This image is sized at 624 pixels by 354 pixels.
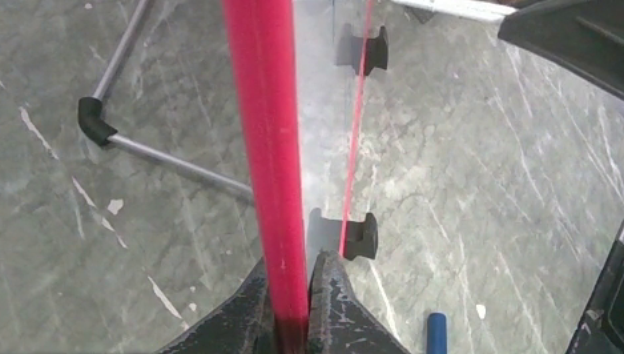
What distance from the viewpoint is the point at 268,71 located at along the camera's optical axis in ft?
0.217

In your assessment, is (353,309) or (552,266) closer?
(353,309)

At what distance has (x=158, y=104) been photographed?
31.4 cm

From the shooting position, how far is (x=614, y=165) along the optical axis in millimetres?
594

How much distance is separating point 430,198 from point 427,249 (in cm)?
4.2

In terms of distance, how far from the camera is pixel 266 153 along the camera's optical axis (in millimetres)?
74

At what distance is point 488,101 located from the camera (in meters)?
0.512

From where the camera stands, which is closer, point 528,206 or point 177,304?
point 177,304

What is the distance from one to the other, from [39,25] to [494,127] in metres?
0.359

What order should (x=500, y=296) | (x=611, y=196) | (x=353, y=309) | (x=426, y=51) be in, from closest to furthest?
(x=353, y=309) → (x=500, y=296) → (x=426, y=51) → (x=611, y=196)

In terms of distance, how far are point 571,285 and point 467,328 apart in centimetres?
13.8

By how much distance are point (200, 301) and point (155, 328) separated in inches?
1.01

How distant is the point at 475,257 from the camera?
40.0 centimetres

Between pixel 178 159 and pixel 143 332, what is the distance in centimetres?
9.2

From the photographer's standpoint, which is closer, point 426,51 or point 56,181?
point 56,181

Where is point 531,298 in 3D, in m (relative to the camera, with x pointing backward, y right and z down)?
(-0.413, 0.161, 0.089)

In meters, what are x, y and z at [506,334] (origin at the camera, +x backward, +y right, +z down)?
(-0.379, 0.131, 0.106)

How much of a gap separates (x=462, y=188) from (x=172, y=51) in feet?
0.755

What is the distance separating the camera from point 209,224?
0.296 metres

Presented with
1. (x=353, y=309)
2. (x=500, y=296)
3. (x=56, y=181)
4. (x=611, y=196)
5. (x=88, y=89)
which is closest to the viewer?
(x=353, y=309)

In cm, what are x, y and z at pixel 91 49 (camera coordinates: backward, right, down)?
(-30.6, -11.6, -6.7)

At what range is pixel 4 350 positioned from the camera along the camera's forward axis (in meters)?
0.220

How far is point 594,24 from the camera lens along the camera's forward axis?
267mm
